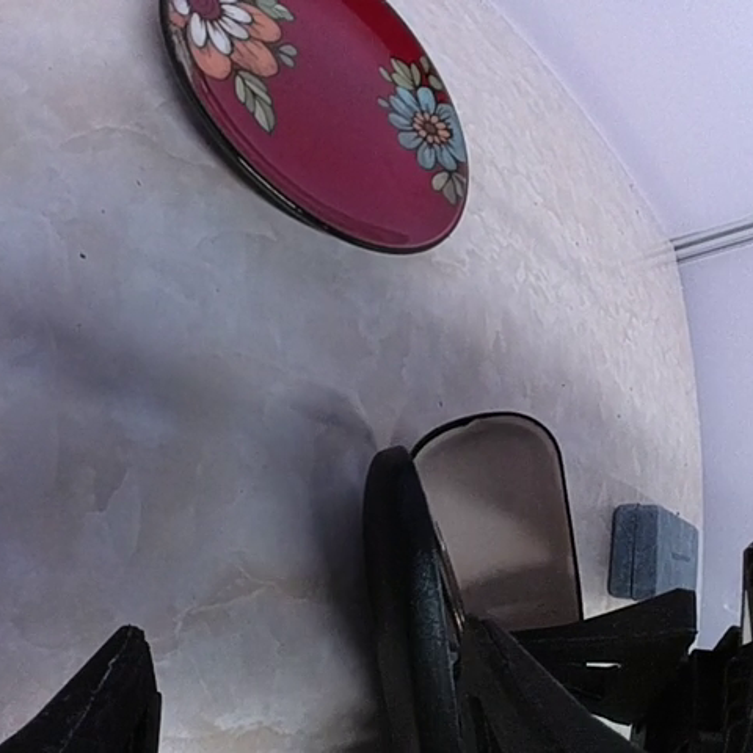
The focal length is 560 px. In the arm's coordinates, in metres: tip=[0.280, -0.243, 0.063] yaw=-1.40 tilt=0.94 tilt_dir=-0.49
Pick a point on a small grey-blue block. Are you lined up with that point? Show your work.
Small grey-blue block: at (653, 557)
Going straight down, the gripper lands at: (171, 610)
Gap right in the image ≈ 0.317 m
Gap up in the image ≈ -0.022 m (measured parallel to the ground, though from here the point appears above the landing spot)
Image right, in the arm's axes = (cos(yaw), sin(yaw)) = (cos(-1.40), sin(-1.40)) = (0.170, -0.985)
Image up, in the arm's axes = (-sin(yaw), cos(yaw)) = (0.985, 0.170)
Move = gap right * image right + gap up * image up = 0.317 * (0.170, -0.985) + (-0.022) * (0.985, 0.170) = (0.032, -0.316) m
Goal = tip + move = (0.280, -0.243) + (0.032, -0.316) = (0.312, -0.559) m
Length of the move = sqrt(0.032^2 + (-0.316)^2) = 0.318 m
Lined up (within 0.02 m)? 0.318 >= 0.02, so no
